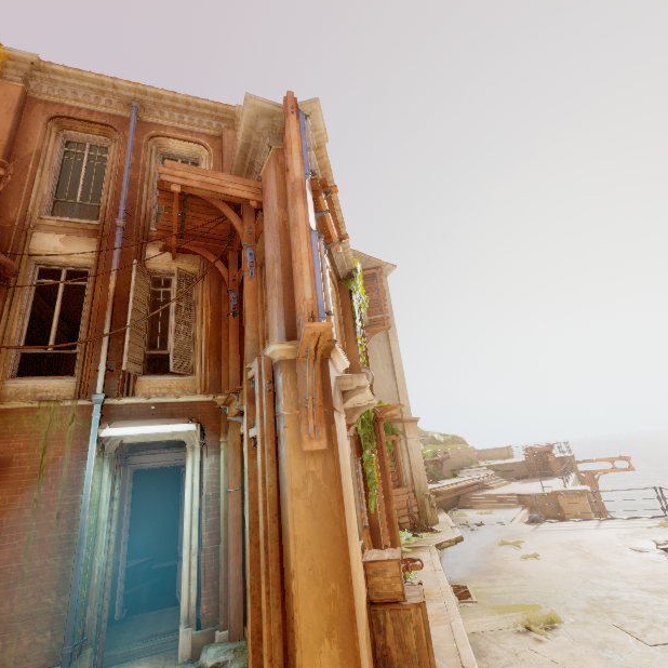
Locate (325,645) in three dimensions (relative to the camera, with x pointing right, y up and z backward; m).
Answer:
(-0.09, -3.35, -3.68)

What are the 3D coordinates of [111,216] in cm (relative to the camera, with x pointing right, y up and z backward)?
(-526, 277, -816)

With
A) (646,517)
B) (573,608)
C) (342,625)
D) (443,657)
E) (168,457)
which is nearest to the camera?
(342,625)

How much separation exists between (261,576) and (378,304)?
13.5 m

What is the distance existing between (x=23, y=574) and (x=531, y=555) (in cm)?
1174

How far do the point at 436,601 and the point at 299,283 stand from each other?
7322 mm

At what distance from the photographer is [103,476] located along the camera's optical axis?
645cm

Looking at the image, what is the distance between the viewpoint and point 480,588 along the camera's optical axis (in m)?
8.09

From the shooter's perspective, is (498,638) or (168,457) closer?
(498,638)

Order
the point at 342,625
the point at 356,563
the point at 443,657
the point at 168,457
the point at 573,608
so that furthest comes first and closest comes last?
the point at 168,457 → the point at 573,608 → the point at 443,657 → the point at 356,563 → the point at 342,625

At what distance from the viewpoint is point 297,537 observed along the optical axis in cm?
400

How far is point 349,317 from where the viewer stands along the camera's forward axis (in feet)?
35.4

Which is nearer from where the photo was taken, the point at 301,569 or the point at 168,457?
the point at 301,569

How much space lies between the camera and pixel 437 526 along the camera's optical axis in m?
14.3

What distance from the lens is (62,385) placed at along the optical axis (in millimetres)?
6836

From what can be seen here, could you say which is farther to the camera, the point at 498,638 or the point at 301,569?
the point at 498,638

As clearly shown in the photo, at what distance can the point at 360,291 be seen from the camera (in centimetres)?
1245

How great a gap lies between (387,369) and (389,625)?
41.2 ft

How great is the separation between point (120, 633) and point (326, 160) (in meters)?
10.4

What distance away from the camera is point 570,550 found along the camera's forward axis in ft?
33.2

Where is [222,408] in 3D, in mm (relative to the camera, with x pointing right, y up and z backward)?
(-2237, -1482, -6875)

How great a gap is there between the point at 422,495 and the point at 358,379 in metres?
12.3

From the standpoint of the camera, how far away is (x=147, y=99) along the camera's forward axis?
9452mm
